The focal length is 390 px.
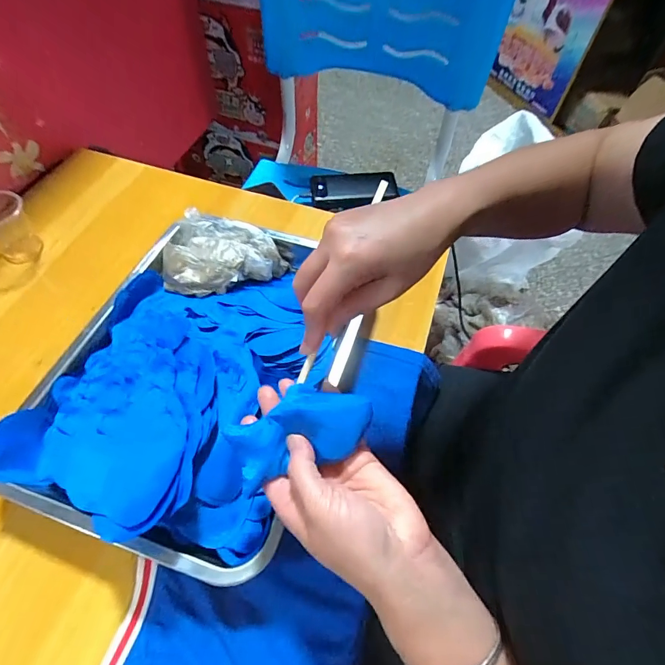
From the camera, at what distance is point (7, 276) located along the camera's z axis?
1.714 ft

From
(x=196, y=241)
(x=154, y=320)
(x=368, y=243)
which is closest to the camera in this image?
(x=368, y=243)

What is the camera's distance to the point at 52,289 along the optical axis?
52.6 cm

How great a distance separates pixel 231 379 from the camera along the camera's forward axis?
357 mm

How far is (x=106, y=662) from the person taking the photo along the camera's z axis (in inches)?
11.54

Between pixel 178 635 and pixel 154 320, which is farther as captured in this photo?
pixel 154 320

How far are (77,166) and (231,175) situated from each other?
0.740 meters

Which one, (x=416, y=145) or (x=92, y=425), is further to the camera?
(x=416, y=145)

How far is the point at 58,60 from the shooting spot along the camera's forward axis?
3.874 feet

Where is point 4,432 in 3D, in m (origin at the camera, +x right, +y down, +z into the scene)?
(-0.288, 0.088, 0.344)

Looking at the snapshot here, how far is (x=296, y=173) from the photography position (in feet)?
2.707

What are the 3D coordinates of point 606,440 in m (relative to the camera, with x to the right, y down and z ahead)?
(0.150, 0.059, 0.214)

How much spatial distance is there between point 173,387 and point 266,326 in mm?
118

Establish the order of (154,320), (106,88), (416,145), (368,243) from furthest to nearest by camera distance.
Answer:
(416,145)
(106,88)
(154,320)
(368,243)

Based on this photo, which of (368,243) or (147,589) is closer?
(368,243)

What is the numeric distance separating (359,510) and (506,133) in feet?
3.987

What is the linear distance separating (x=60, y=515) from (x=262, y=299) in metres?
0.272

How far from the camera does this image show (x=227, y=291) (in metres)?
0.474

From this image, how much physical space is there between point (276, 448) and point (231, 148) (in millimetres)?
1239

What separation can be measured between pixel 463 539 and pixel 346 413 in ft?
0.517

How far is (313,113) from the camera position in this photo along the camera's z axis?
1.294 m

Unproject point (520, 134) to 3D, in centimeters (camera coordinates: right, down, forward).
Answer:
(54.4, -57.3, 113.2)

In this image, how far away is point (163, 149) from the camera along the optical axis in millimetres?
1410
